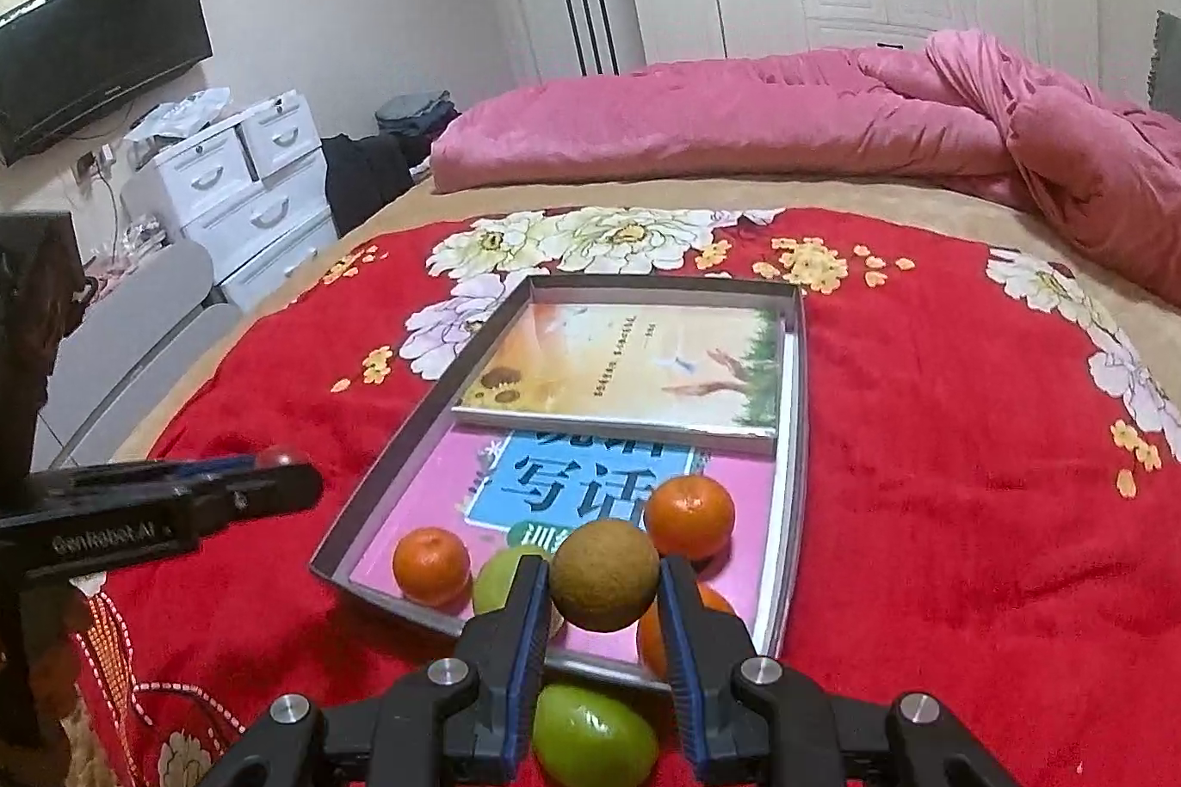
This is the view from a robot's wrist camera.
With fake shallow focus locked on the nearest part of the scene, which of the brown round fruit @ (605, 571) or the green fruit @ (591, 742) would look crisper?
The brown round fruit.
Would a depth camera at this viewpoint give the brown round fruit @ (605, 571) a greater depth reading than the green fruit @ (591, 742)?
No.
